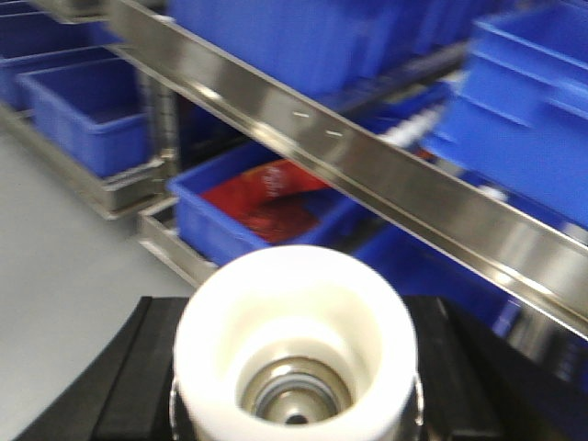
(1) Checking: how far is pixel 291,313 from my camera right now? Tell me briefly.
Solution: I'd say 11.1 cm.
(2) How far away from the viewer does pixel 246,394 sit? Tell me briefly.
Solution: I'd say 10.1 cm.
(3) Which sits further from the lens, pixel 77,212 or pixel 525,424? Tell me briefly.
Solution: Probably pixel 77,212.
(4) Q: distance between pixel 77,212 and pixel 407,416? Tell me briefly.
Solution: Looks like 156.0 cm.
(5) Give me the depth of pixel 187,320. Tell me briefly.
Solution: The camera is 9.4 cm from pixel 187,320.
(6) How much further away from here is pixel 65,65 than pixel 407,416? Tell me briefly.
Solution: Estimated 129.5 cm.
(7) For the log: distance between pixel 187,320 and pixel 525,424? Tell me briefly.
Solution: ~6.6 cm
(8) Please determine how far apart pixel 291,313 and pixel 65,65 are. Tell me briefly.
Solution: I'd say 151.0 cm.
